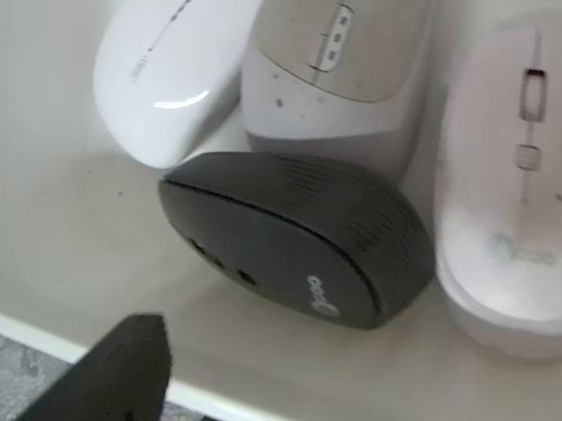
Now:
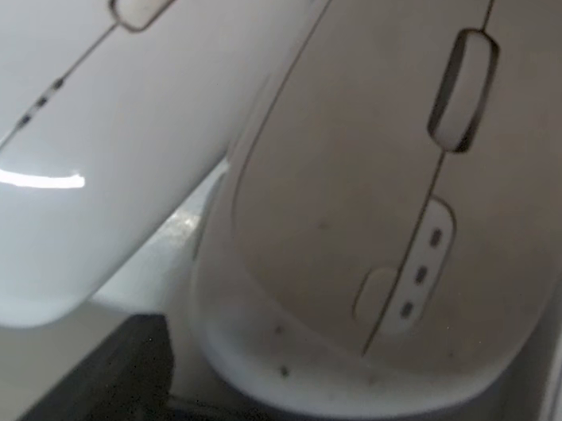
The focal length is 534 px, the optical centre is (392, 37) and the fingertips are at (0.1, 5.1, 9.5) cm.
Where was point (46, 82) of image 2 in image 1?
out of view
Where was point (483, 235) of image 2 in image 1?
[369, 21]
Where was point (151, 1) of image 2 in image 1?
out of view
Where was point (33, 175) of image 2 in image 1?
[175, 42]
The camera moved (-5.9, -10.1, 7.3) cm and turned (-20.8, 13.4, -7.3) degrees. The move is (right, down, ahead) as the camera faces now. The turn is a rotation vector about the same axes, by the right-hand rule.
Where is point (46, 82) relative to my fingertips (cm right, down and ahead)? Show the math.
Match in image 1: out of view, so can't triangulate
Depth by eye ≈ 9.1 cm
Right of the camera = (x - centre x) × depth / focal length = (46 - 392) × 9.1 / 534 = -5.9 cm
Down from the camera = (y - centre y) × depth / focal length = (82 - 37) × 9.1 / 534 = 0.8 cm
Offset = (right, down, depth) - fingertips = (-5.9, 0.8, 9.1) - (0.1, 5.1, 9.5) = (-6.0, -4.3, -0.4) cm
If I closed now, would that point be between the fingertips? no
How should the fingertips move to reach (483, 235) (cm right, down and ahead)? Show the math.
Match in image 1: (369, 21)
Lens distortion: small
Without the rotation = (369, 21) rotated by (20.8, -13.4, 7.3) degrees = (248, -202)
Parallax in y = -202 - 235 = -437 px
Pixels from centre = -202 - 37 = -239 px
Depth = (focal length × move down - pixels from centre × move ahead) / parallax = (534 × (-10.1) - (-239) × 7.3) / (-437) = (-5393.4 - (-1744.7)) / (-437) = -3648.7 / (-437) = 8.3 cm
Right of the camera ≈ 1.4 cm
Down from the camera ≈ 2.9 cm
Offset = (right, down, depth) - fingertips = (1.4, 2.9, 8.3) - (0.1, 5.1, 9.5) = (1.3, -2.2, -1.2) cm
If I closed now, would that point be between the fingertips? no
